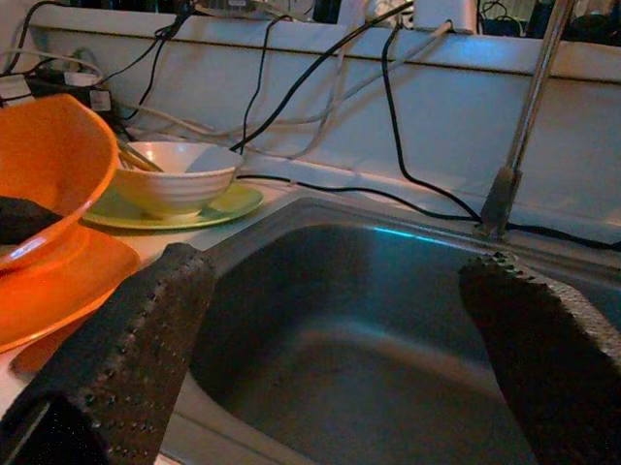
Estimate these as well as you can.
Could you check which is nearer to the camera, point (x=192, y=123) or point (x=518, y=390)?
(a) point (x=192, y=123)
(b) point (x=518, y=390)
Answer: b
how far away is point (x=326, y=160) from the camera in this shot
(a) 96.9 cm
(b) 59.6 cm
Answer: b
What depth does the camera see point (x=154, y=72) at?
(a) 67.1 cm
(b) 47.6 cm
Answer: a
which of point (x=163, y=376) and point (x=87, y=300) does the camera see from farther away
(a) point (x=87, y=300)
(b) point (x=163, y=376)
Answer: a
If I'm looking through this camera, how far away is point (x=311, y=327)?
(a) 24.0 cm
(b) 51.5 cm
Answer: b
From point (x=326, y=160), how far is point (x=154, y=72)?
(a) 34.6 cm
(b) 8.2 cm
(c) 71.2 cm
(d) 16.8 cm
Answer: a
